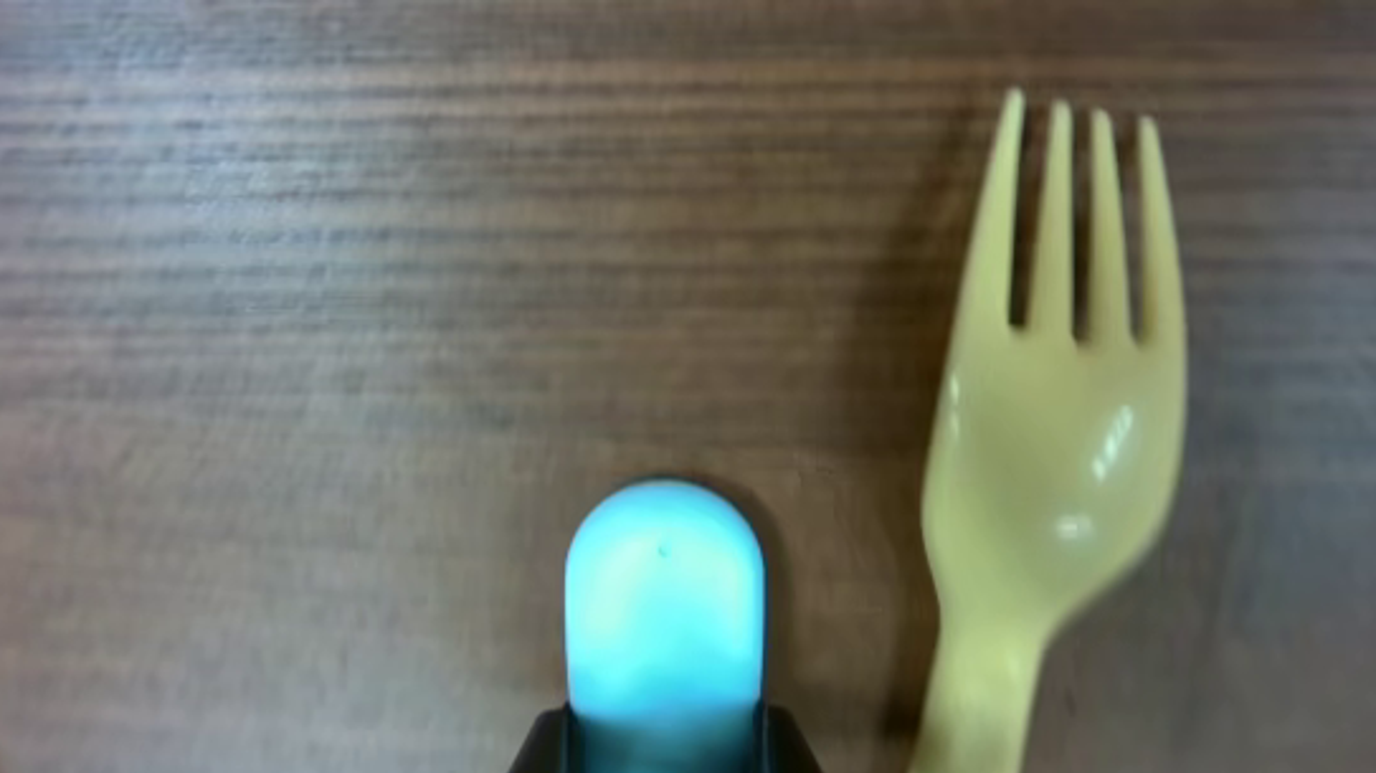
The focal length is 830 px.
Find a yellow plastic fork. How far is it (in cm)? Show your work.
Pixel: (1057, 434)
Edges: (923, 493), (1155, 538)
Span in pixels = √((1155 - 923)² + (538 - 493)²) = 236 px
Actual span ≈ 2.4 cm
Distance from the camera = focal length · actual span / span in pixels = 830 · 2.4 / 236 = 8.4 cm
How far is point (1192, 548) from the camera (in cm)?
9.8
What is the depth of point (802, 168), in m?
0.090
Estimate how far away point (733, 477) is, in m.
0.098
